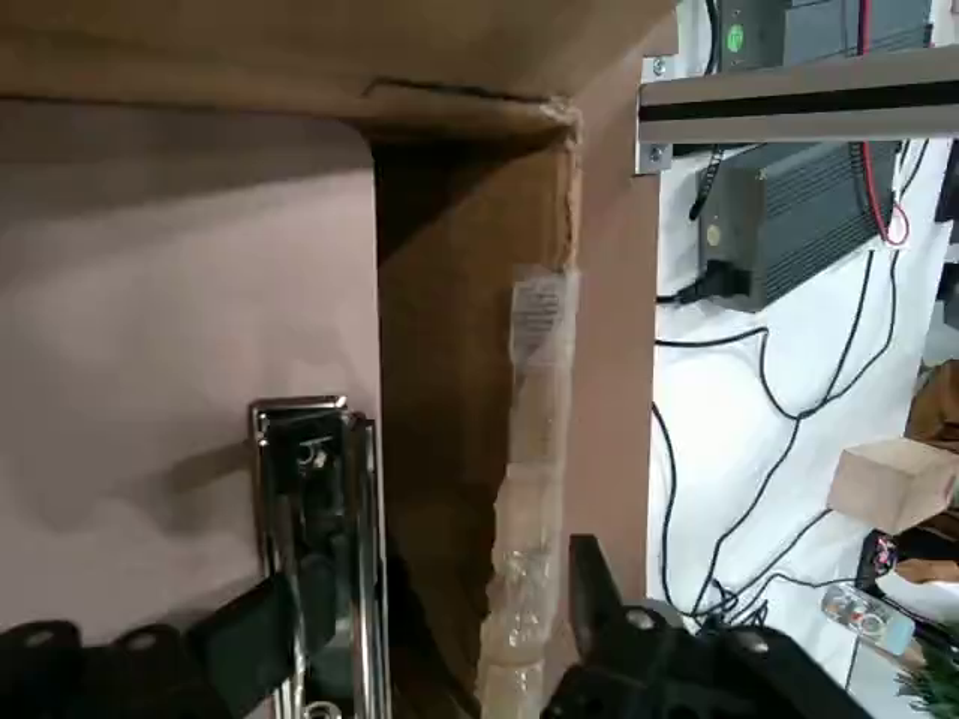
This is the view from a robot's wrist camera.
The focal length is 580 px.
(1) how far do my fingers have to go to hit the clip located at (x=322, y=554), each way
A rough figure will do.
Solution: Left by 31 millimeters, up by 6 millimeters, back by 13 millimeters
